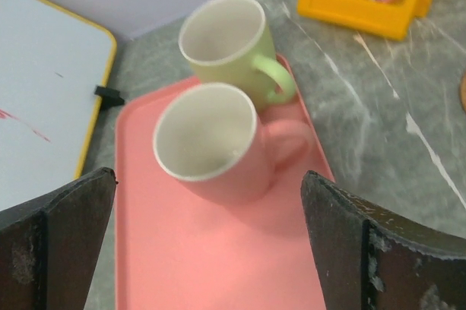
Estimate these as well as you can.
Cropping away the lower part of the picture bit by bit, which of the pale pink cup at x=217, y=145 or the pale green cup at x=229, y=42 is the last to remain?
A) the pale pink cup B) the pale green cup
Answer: B
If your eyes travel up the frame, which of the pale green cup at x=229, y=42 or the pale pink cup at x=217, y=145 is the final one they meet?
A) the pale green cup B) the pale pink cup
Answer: A
